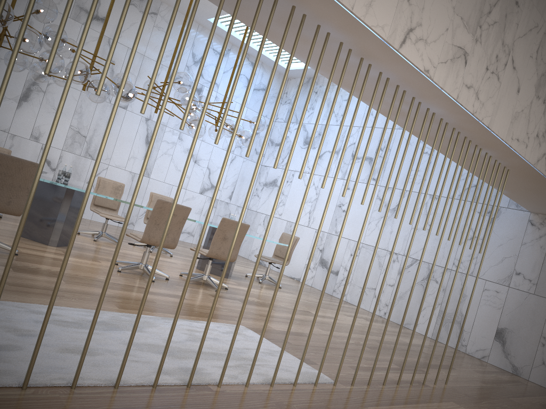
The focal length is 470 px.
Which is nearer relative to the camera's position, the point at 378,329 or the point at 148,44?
the point at 378,329

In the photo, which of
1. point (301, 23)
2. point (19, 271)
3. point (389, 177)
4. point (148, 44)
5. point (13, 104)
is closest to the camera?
point (301, 23)

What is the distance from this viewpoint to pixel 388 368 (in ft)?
14.2

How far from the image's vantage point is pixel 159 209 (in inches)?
225

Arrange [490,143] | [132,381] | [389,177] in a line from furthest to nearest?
1. [490,143]
2. [389,177]
3. [132,381]

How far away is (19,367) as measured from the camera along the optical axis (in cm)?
246

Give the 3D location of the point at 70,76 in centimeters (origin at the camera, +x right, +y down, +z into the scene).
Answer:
(-93, -59, 218)

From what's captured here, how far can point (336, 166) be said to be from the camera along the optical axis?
10.9m

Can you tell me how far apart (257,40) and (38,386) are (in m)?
10.4

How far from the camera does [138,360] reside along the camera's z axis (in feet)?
10.0

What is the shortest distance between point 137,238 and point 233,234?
1308mm

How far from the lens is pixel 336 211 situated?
10.5 meters

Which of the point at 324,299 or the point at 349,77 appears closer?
the point at 349,77

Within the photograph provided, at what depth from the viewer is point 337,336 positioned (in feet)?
19.3

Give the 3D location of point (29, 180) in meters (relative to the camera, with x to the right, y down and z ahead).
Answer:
(-2.46, -0.24, 4.76)

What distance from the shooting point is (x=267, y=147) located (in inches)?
505

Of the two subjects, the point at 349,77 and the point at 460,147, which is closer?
the point at 349,77

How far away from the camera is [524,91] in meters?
4.52

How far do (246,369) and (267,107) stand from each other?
9912 millimetres

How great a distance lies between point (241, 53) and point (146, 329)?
9409mm

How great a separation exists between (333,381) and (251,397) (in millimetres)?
1122

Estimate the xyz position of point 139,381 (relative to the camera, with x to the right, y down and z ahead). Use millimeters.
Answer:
(-774, 1031, 2750)

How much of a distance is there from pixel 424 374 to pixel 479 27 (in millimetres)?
3647
